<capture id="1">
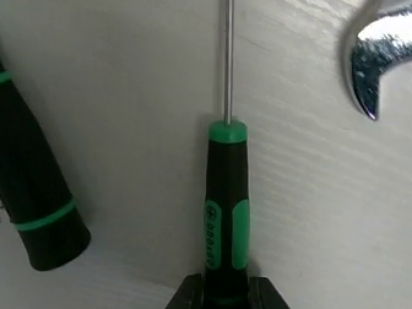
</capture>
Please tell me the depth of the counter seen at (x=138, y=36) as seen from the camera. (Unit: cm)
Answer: About 12.0 centimetres
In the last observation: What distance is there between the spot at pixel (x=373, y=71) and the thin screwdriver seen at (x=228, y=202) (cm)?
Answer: About 4.8 centimetres
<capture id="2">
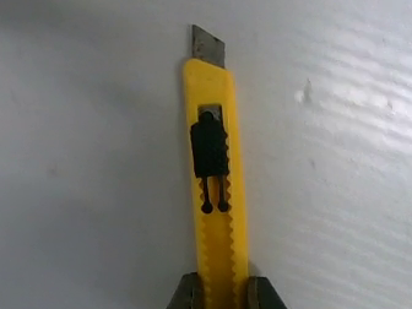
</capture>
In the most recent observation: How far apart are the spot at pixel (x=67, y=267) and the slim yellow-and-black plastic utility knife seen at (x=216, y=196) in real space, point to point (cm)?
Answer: About 5.6 centimetres
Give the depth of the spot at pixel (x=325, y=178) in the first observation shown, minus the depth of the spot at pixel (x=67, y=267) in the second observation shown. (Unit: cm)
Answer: -2.0 centimetres
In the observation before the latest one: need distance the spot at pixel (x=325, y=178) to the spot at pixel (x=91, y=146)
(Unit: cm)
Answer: About 6.4 centimetres
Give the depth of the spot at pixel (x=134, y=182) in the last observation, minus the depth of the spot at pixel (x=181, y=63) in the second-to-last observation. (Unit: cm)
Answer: 2.5 centimetres
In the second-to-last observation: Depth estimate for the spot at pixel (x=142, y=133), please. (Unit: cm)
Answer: About 12.9 centimetres
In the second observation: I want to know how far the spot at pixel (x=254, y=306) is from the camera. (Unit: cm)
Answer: About 11.4 centimetres
